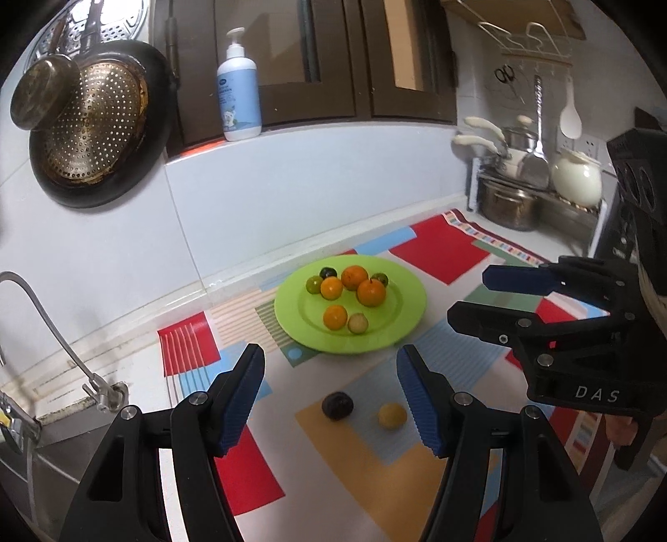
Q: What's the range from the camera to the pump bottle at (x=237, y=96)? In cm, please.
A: 27.0 cm
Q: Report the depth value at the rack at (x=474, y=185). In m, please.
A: 0.606 m
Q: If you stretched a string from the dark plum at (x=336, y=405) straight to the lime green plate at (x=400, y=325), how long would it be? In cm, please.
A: 13.9 cm
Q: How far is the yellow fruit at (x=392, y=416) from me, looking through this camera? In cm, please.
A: 21.2 cm
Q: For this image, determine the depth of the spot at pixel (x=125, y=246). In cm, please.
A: 27.2 cm
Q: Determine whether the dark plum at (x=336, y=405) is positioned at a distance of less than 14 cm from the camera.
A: no
